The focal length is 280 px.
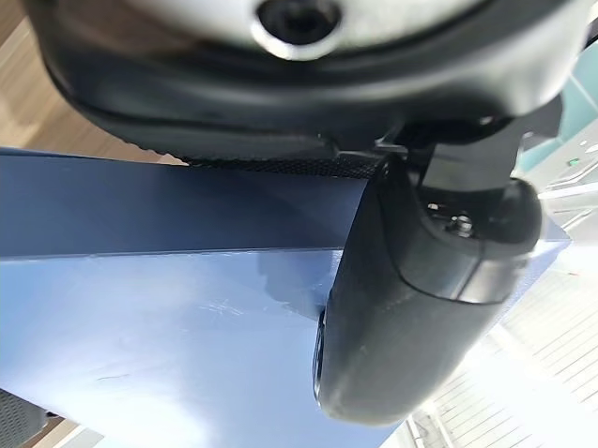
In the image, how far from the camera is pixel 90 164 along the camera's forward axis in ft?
0.368

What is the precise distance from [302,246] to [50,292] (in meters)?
0.086

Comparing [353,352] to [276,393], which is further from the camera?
[276,393]

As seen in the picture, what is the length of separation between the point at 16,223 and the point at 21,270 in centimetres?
1.5

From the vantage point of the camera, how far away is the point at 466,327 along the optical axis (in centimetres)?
6.2

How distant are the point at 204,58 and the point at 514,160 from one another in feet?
0.202

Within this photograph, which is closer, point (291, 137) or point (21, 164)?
point (291, 137)

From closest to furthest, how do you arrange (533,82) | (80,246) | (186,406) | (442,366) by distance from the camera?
(533,82) < (442,366) < (80,246) < (186,406)

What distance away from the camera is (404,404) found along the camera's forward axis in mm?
85

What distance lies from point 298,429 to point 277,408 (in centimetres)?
3.7

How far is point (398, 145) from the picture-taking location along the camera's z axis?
0.065 metres

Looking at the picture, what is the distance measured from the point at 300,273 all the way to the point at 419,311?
2.04 inches

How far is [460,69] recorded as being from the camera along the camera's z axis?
4.5cm

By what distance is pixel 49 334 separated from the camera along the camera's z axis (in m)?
0.109

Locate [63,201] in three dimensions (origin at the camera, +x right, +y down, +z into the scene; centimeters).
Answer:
(-8.0, -0.7, 10.2)

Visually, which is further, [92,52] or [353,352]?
[353,352]

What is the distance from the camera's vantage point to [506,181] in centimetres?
5.8

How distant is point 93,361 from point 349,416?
0.360ft

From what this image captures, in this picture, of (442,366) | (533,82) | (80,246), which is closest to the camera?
(533,82)

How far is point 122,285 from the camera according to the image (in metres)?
0.104

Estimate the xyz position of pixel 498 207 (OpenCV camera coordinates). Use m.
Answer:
(0.041, -0.003, 0.057)

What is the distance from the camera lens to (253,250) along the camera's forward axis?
3.95 inches

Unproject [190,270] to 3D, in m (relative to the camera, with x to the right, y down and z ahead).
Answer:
(-0.038, 0.017, 0.103)
